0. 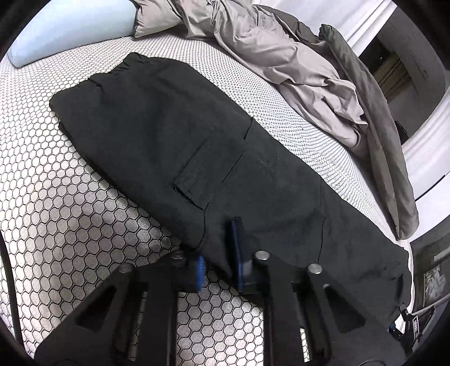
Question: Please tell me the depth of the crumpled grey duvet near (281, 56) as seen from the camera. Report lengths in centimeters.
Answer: Estimated at 43.4 centimetres.

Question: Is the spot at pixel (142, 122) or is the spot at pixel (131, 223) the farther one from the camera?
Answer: The spot at pixel (142, 122).

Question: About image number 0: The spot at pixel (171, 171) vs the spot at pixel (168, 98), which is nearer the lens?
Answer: The spot at pixel (171, 171), it seems.

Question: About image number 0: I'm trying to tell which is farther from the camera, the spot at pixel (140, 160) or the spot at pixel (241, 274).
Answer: That's the spot at pixel (140, 160).

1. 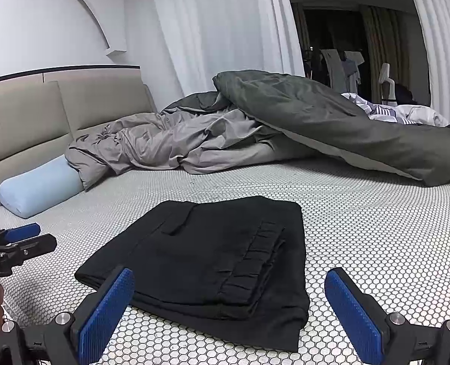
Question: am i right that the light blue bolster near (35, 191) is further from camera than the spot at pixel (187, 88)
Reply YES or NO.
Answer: NO

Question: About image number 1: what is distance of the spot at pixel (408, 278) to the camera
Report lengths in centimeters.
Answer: The depth is 21.9 centimetres.

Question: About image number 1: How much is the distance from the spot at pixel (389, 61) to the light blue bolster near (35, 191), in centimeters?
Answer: Close to 457.4 centimetres.

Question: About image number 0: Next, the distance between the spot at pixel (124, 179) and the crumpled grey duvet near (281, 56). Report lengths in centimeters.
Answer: They're about 57.4 centimetres apart.

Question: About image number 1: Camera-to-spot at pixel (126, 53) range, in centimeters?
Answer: It's about 201.7 centimetres away.

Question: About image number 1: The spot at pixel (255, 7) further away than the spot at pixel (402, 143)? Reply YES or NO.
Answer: YES

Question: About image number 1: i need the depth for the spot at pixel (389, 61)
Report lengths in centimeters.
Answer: I'd estimate 272.5 centimetres.

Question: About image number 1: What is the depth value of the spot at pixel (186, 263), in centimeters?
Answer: Approximately 27.2 centimetres.

